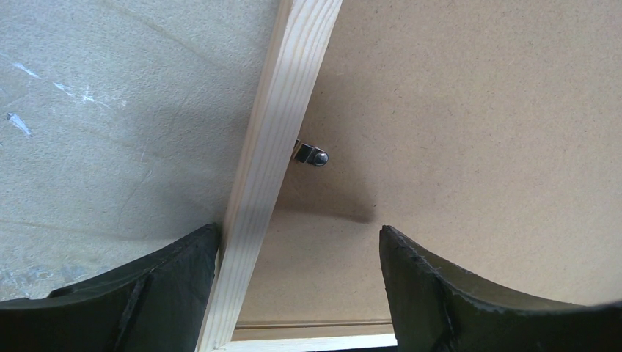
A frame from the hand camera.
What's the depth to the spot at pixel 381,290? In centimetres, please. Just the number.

19.5

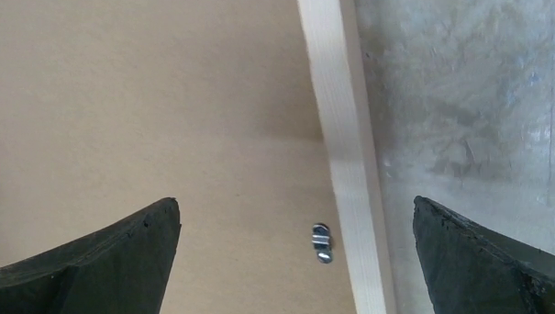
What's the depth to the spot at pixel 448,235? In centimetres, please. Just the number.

11.1

